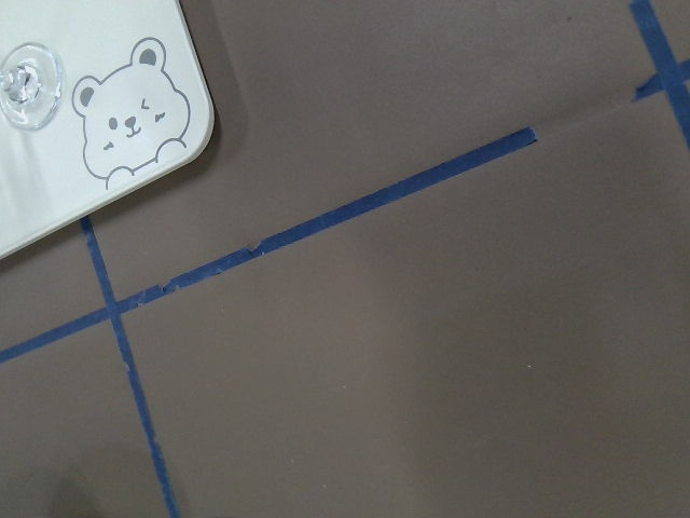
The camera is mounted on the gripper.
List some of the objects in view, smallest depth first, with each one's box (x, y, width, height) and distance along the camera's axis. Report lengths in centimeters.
- blue tape: [631, 0, 59, 147], 26.3 cm
- blue tape: [633, 59, 57, 42], 26.5 cm
- blue tape: [118, 128, 420, 185], 29.0 cm
- white bear board: [0, 0, 213, 258], 37.4 cm
- blue tape: [0, 309, 109, 55], 39.9 cm
- clear suction cup: [0, 43, 63, 87], 40.4 cm

